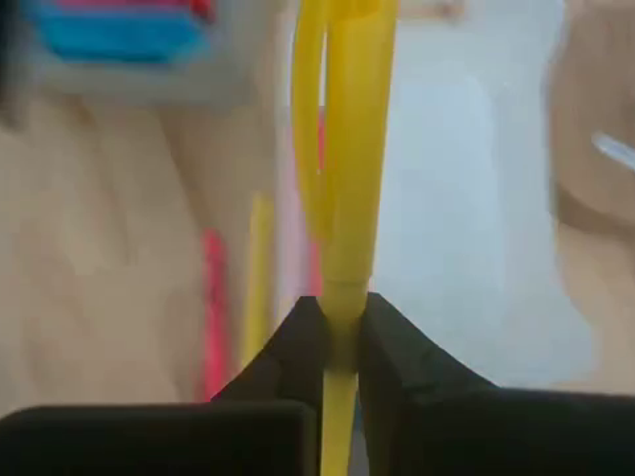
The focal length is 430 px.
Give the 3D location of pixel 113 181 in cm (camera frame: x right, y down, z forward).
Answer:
(-14.4, -4.0, 29.2)

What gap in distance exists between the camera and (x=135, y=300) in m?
0.280

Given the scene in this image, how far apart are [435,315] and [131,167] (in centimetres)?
22.8

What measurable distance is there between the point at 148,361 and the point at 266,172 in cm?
14.8

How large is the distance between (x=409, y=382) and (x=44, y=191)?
31.3 cm

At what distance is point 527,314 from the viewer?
272mm

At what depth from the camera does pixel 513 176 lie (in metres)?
0.281

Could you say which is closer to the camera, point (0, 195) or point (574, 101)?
point (574, 101)

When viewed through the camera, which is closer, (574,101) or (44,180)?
(574,101)

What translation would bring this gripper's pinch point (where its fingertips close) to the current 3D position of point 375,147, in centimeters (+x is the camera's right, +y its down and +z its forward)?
(0.7, -3.6, -3.0)

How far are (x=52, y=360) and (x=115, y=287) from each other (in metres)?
0.065

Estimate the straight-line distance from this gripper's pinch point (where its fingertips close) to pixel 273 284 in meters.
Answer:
0.173

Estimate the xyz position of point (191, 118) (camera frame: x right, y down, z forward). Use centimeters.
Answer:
(-8.9, -8.4, 29.6)

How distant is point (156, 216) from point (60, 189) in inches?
2.94

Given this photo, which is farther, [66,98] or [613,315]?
[66,98]

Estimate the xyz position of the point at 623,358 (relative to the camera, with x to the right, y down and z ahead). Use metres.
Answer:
(0.186, 0.074, 0.269)

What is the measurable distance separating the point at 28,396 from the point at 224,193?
189mm

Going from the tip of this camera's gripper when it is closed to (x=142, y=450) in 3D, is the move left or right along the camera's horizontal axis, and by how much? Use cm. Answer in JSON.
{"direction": "left", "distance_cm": 1.8}

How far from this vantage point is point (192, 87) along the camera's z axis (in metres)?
0.298

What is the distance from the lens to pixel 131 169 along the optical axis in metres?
0.292

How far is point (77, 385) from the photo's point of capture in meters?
0.273

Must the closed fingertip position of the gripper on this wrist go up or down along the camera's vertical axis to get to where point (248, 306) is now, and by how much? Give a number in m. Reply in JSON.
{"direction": "down", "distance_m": 0.024}

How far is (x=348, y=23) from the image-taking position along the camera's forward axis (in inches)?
2.73

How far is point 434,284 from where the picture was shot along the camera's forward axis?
275 mm

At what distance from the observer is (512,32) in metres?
0.296
